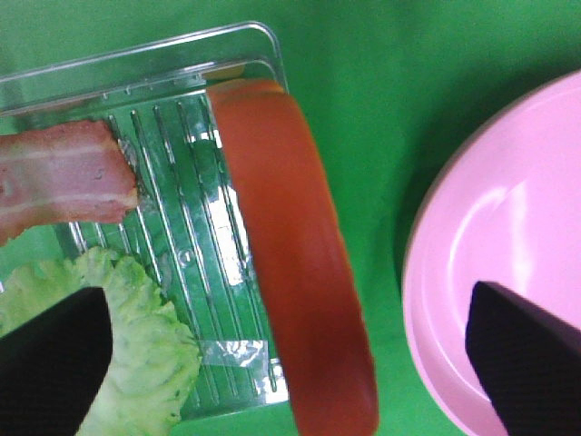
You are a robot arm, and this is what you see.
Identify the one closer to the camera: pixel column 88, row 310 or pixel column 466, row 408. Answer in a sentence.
The nearer to the camera, of pixel column 88, row 310 and pixel column 466, row 408, is pixel column 88, row 310.
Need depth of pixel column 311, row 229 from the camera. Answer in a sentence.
The distance between the lens and pixel column 311, row 229 is 8.9 cm.
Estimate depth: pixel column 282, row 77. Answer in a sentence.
The camera sees pixel column 282, row 77 at a depth of 21.2 cm.
